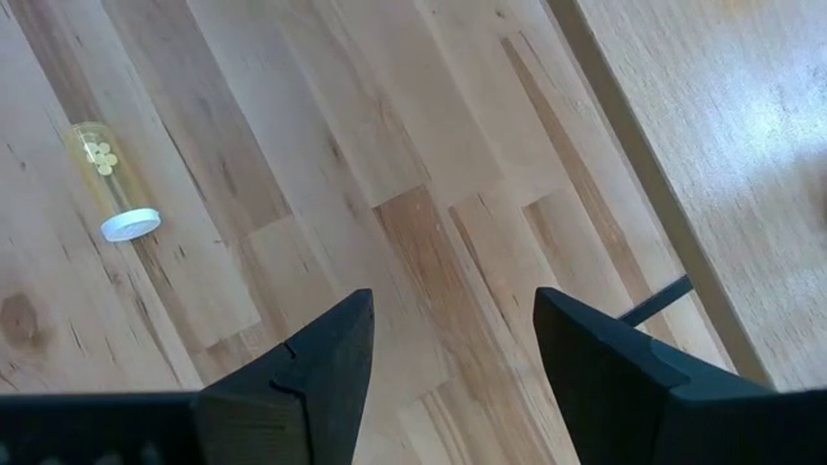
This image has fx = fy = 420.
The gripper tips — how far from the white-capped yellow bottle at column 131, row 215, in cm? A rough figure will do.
20 centimeters.

